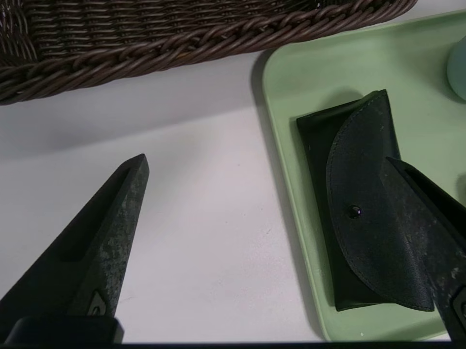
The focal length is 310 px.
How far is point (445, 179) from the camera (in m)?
0.280
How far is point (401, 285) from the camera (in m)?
0.232
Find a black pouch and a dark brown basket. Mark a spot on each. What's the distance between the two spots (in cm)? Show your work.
Black pouch: at (347, 131), depth ≈ 23.8 cm
Dark brown basket: at (21, 50), depth ≈ 22.6 cm
Gap across the image ≈ 24.9 cm
Depth gap = 23.8 - 22.6 = 1.2 cm
Distance = √(gap across the image² + depth gap²) = √(24.9² + 1.2²) = 24.9 cm
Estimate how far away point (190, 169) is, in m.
0.261
